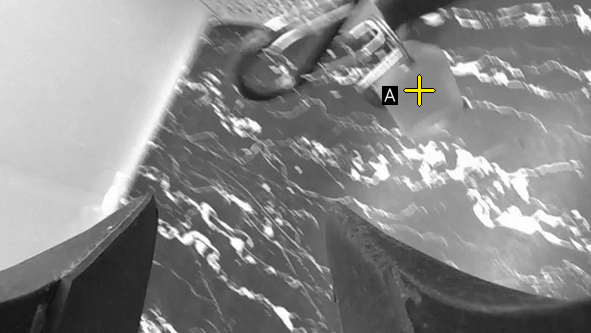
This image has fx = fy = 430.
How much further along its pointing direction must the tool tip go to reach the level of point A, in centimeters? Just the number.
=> 1.5
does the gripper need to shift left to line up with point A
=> No
